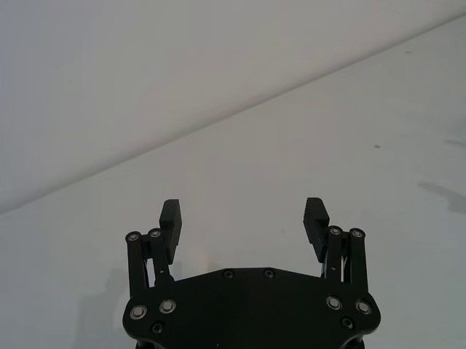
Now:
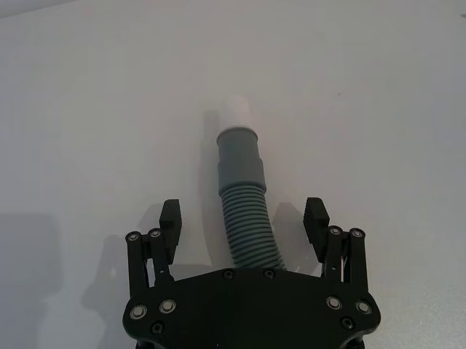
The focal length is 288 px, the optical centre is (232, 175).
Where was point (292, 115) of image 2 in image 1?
[245, 256]
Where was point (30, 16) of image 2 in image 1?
[45, 198]
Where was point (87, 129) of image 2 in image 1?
[80, 292]
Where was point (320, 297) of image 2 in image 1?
on the gripper
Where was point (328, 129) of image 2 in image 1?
[275, 263]
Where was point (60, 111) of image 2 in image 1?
[59, 278]
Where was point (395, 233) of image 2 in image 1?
out of view
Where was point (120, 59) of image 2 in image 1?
[109, 225]
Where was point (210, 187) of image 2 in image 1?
hidden
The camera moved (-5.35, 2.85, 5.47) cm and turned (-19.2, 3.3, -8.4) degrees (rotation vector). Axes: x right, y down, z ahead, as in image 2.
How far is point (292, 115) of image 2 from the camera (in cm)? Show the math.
Same point in image 1: (245, 256)
Lens distortion: small
Without the rotation = (245, 256) rotated by (19.2, -3.3, 8.4) degrees = (224, 158)
Shift in x = 224 − 292 = -68 px
Pixels from centre = 224 − 232 = -8 px
Depth = (focal length × move right − pixels from centre × move ahead) / shift = (288 × (-5.35) − (-8) × 5.47) / (-68) = (-1540.8 − (-43.76)) / (-68) = -1497.04 / (-68) = 22.0 cm
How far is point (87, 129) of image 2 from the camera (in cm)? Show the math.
Same point in image 1: (80, 292)
Lens distortion: small
Without the rotation = (80, 292) rotated by (19.2, -3.3, 8.4) degrees = (60, 169)
Shift in y = 169 − 129 = 40 px
Pixels from centre = 169 − 175 = -6 px
Depth = (focal length × move down − pixels from centre × move ahead) / shift = (288 × 2.85 − (-6) × 5.47) / 40 = (820.8 − (-32.82)) / 40 = 853.62 / 40 = 21.3 cm
